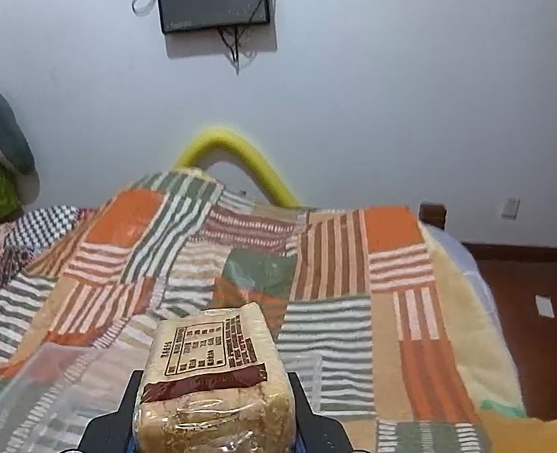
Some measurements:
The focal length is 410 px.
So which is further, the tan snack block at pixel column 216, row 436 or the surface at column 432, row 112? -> the surface at column 432, row 112
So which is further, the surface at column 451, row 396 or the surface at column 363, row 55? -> the surface at column 363, row 55
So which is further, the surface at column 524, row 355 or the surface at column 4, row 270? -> the surface at column 524, row 355
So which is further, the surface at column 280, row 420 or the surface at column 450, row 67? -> the surface at column 450, row 67
